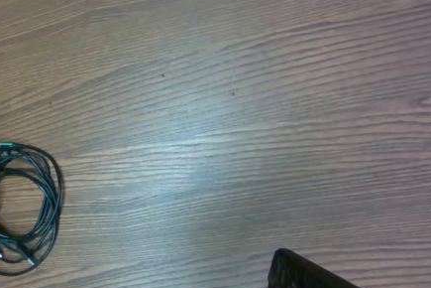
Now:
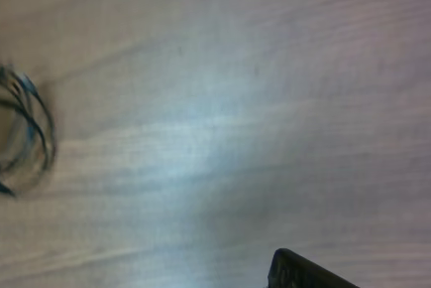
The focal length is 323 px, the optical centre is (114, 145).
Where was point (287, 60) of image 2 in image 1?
[260, 82]
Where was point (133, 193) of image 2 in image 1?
[118, 209]
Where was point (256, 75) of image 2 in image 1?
[232, 97]
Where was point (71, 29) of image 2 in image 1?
[58, 52]
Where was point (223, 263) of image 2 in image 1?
[206, 277]
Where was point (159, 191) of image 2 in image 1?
[143, 207]
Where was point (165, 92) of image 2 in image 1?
[148, 112]
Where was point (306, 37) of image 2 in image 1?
[277, 61]
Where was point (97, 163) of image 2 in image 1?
[83, 181]
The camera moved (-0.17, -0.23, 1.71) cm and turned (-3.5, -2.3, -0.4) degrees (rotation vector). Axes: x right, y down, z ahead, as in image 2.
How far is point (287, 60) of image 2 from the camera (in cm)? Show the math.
Same point in image 1: (260, 82)
Lens distortion: small
Without the rotation = (260, 82) rotated by (3.5, 2.3, 0.4) degrees = (279, 61)
Disparity in x = 279 - 287 = -8 px, too small to triangulate
Depth by eye ≈ 39.8 cm
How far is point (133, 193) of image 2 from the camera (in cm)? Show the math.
Same point in image 1: (118, 209)
Lens distortion: small
Without the rotation = (118, 209) rotated by (3.5, 2.3, 0.4) degrees = (131, 189)
Disparity in y = 189 - 193 = -4 px, too small to triangulate
Depth by eye ≈ 45.1 cm
